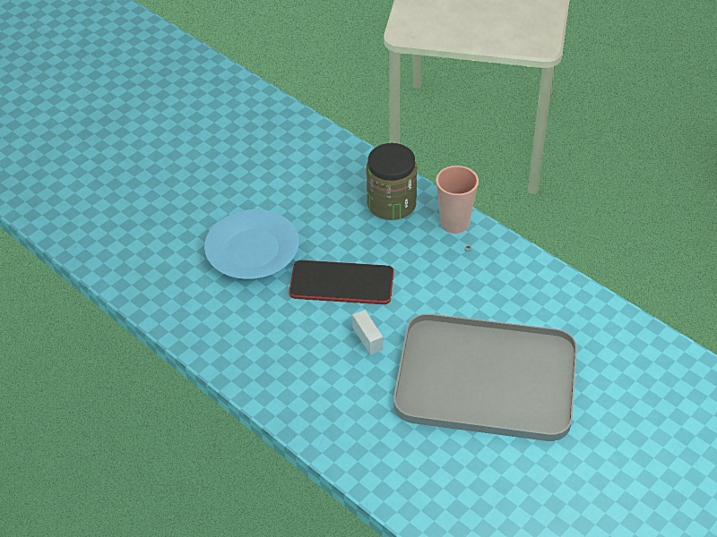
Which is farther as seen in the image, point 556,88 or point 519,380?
point 556,88

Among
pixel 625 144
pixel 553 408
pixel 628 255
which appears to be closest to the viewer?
pixel 553 408

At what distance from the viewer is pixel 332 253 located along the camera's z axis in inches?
73.34

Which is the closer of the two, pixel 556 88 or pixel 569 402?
pixel 569 402

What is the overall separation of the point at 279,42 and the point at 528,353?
7.098 feet

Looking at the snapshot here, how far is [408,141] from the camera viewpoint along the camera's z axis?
3.348 m

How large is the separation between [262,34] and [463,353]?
2189 mm

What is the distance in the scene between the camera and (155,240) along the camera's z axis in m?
1.891

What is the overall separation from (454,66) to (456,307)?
190.4 cm

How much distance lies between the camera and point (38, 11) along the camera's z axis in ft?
7.547

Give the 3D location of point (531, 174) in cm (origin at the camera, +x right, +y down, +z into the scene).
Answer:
(46.0, -25.1, 315.0)

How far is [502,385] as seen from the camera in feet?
5.527

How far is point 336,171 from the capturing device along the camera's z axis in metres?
1.986

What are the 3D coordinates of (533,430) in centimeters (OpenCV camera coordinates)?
(24.1, 22.3, 163.3)

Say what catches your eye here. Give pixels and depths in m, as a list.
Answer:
- cup [456,197]: 1.811 m
- jar [391,182]: 1.841 m

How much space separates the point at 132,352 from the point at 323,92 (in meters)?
1.052

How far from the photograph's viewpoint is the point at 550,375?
1.694 metres

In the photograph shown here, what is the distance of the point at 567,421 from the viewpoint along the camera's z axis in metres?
1.641
